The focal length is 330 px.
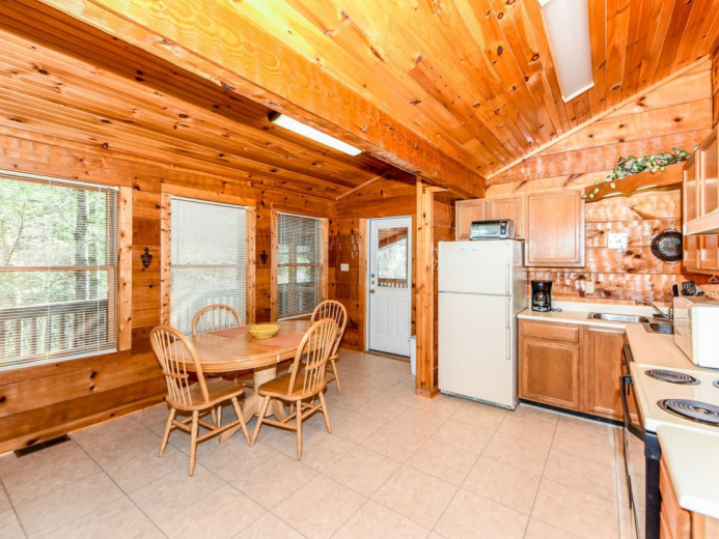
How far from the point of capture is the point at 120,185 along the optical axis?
9.94 feet

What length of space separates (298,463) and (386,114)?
7.99ft

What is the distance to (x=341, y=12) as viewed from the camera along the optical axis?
4.77 feet

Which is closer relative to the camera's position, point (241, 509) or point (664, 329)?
point (241, 509)

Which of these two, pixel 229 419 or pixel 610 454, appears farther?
pixel 229 419

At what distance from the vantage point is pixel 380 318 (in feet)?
15.9

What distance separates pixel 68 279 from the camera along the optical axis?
284cm

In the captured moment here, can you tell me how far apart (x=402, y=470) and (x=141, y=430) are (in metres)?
2.16

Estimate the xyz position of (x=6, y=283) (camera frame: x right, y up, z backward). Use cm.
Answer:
(-259, -10, -258)

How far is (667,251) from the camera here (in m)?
2.79

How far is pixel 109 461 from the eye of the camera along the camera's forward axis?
238cm

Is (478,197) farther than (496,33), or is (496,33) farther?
(478,197)

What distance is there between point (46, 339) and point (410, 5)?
11.3 feet

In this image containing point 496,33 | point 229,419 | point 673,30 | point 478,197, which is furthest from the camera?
point 478,197

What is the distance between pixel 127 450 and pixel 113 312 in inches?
47.0

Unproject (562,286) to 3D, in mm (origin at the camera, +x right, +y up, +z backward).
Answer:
(2125, -178, -3330)

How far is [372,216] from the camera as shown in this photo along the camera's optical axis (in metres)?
4.77

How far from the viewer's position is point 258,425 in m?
2.51

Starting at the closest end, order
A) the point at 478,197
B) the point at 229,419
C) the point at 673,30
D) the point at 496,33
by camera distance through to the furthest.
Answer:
the point at 496,33 → the point at 673,30 → the point at 229,419 → the point at 478,197

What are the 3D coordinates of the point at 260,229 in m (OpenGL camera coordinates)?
(-1.22, 0.50, -4.19)

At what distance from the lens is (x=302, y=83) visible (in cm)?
158

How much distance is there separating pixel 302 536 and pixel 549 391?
2.34 meters

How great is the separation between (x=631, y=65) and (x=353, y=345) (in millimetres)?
4360
